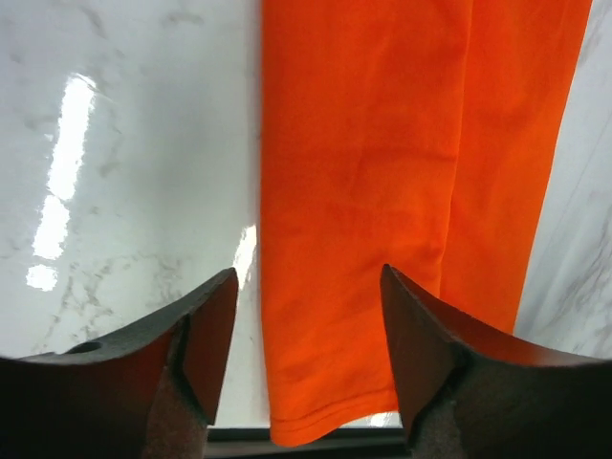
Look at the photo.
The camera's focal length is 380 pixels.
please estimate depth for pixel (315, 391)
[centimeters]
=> ~23.1 centimeters
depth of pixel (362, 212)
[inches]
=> ~8.2 inches
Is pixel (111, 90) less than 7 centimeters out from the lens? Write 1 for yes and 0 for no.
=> 0
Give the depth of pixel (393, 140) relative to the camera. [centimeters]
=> ~20.6 centimeters
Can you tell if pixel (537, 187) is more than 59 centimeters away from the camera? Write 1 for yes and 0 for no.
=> 0
